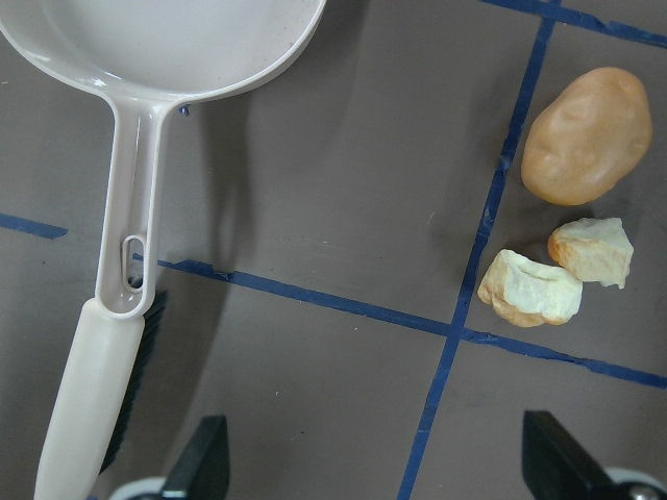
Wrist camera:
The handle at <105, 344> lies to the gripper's left.
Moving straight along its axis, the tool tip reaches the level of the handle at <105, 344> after 5.7 inches.
